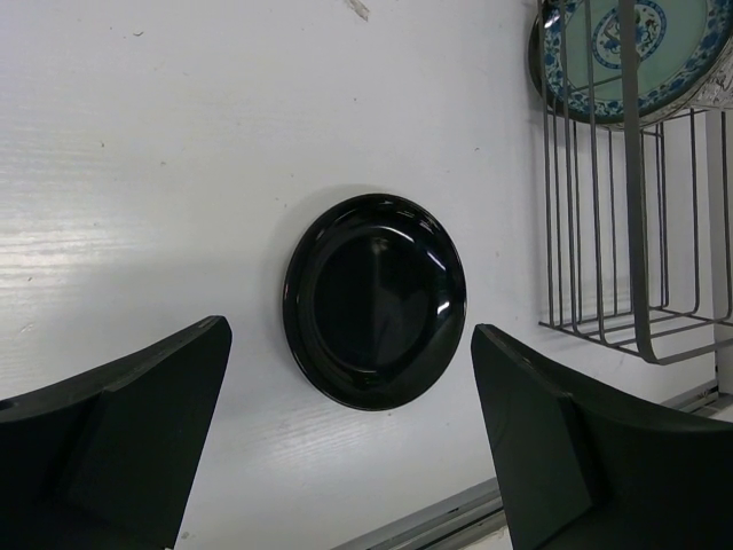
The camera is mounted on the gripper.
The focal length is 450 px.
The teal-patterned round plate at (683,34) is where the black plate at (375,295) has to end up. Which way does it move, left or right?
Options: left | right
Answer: right
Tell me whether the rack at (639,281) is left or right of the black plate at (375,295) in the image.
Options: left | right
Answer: right
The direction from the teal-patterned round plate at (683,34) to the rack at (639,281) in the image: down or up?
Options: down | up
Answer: down
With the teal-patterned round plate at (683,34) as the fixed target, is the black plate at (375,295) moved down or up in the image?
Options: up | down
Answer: up
